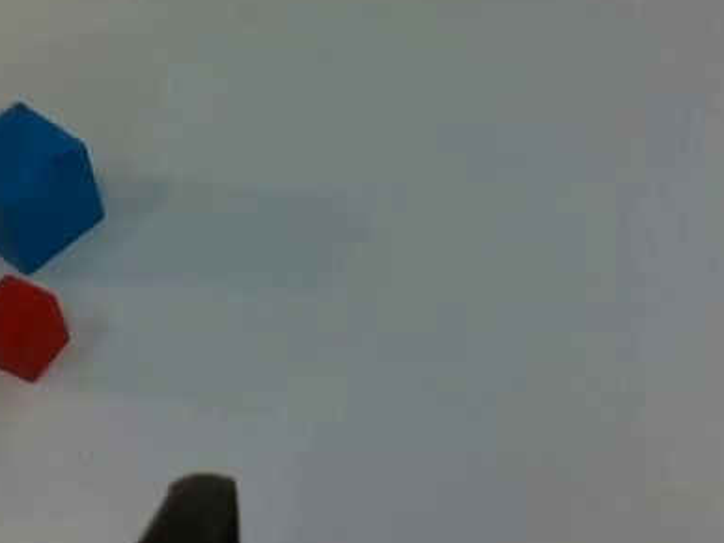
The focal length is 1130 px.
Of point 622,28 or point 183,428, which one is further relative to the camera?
point 622,28

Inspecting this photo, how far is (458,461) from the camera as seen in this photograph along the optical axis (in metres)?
0.461

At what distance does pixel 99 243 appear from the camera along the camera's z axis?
0.539 metres

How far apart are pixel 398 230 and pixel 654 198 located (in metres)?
0.122

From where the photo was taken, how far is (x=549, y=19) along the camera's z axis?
644mm

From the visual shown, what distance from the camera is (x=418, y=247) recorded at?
53.6 cm

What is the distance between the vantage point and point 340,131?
587 millimetres

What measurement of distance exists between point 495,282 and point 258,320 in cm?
10.9

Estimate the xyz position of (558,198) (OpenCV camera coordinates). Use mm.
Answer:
(94, -35, 554)

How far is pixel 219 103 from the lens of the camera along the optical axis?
1.979ft

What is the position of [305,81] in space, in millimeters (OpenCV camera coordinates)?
(-31, -103, 613)

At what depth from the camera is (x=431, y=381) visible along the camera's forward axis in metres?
0.486

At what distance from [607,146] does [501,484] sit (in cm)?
20.2

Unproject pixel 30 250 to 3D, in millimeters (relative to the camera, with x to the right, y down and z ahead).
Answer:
(-153, -9, 516)

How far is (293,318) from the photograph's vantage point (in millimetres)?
509

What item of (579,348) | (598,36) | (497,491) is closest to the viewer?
(497,491)

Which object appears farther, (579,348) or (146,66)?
(146,66)

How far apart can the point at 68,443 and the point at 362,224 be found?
0.172m

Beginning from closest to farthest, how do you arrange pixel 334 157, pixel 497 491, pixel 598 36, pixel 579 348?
pixel 497 491
pixel 579 348
pixel 334 157
pixel 598 36

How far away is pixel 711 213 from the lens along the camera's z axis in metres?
0.547

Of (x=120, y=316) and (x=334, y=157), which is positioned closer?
(x=120, y=316)

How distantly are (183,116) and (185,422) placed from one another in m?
0.192

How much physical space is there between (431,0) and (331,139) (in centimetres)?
12.7
